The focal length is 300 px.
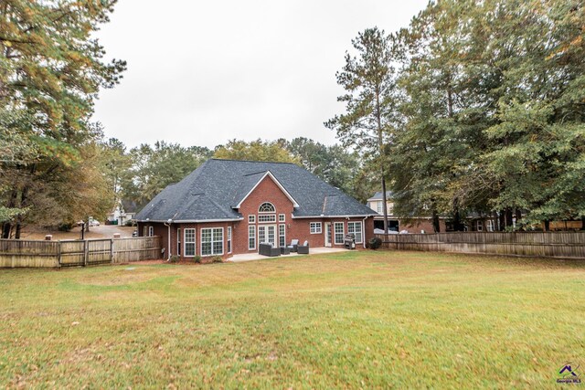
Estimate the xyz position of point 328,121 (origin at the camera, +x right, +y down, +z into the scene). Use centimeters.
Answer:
(328, -673, 2761)

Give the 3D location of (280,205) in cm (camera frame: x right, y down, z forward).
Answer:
(-94, 83, 2312)

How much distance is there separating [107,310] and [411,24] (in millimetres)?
25699

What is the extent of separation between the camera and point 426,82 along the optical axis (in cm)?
2030

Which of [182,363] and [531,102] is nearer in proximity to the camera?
[182,363]

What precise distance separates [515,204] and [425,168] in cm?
700

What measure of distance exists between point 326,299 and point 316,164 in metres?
56.9

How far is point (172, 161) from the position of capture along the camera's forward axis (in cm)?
4925

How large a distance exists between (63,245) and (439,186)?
2343cm

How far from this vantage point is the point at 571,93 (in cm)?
1402

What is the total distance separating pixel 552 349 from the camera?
14.3 ft

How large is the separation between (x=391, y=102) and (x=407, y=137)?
501cm

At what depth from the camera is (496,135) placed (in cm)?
1620

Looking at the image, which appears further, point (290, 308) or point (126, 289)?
point (126, 289)

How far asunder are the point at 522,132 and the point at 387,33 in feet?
44.2

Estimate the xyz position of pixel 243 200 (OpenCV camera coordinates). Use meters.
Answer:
(-3.48, 0.39, 21.62)

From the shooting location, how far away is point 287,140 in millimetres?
69000

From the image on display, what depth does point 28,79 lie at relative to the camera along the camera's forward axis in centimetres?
1255

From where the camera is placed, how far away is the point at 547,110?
14203 mm

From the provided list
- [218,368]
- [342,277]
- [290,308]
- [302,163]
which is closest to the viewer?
[218,368]

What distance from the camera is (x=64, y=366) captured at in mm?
4266

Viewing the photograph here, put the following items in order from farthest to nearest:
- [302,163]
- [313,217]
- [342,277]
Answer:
[302,163]
[313,217]
[342,277]

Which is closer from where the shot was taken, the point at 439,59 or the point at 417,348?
the point at 417,348
